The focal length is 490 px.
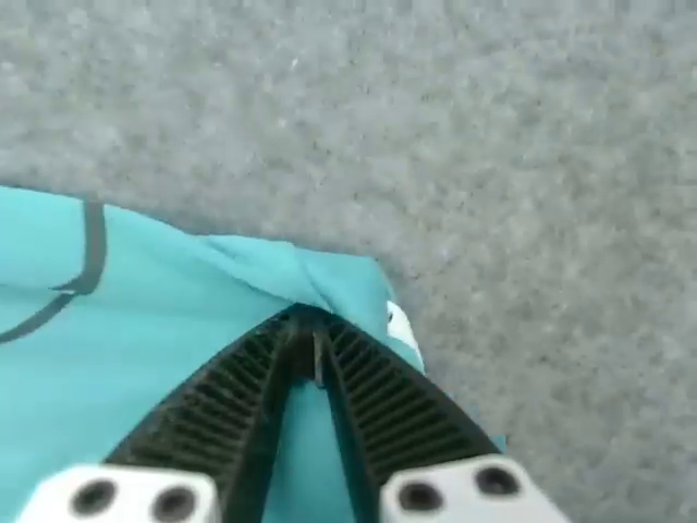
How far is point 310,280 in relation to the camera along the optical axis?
0.392ft

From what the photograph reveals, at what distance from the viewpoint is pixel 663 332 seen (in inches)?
5.45

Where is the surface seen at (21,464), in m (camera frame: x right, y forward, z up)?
(-0.073, 0.113, -0.048)

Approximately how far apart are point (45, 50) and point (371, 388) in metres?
0.104

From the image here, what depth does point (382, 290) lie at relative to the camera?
0.124 metres

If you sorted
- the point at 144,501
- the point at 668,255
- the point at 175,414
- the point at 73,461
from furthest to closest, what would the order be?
the point at 668,255 → the point at 73,461 → the point at 175,414 → the point at 144,501

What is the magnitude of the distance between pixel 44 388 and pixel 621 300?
0.484ft

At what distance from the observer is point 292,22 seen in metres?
0.118

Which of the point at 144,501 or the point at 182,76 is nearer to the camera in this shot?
the point at 144,501

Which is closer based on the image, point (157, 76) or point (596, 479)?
point (157, 76)

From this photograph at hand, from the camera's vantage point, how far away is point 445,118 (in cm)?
12.5

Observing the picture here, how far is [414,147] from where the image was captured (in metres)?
0.125

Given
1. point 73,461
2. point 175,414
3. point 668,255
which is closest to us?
point 175,414

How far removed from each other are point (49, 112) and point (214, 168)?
0.038m

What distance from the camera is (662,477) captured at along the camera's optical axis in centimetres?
14.3

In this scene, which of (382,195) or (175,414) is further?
(382,195)

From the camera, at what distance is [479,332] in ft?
0.432

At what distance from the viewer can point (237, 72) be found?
118 millimetres

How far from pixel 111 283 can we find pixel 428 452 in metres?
0.079

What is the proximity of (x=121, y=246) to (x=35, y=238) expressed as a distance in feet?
0.060

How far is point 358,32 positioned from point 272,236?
5.4 centimetres

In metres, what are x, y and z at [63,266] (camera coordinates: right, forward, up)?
(-0.063, 0.112, -0.003)

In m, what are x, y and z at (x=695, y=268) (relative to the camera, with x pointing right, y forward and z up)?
(0.098, 0.137, -0.004)
